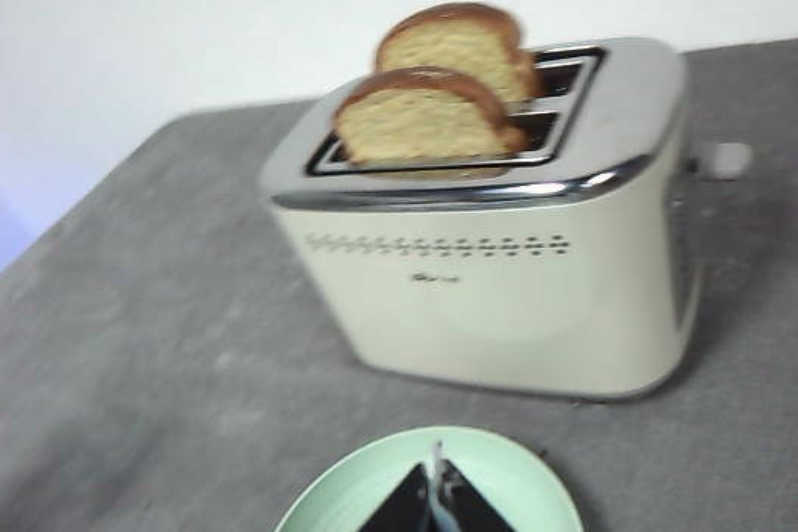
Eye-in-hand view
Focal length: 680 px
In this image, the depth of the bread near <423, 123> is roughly 36.8 centimetres.
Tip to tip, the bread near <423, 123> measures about 9.9 centimetres.
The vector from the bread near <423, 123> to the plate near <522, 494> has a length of 22.5 centimetres.
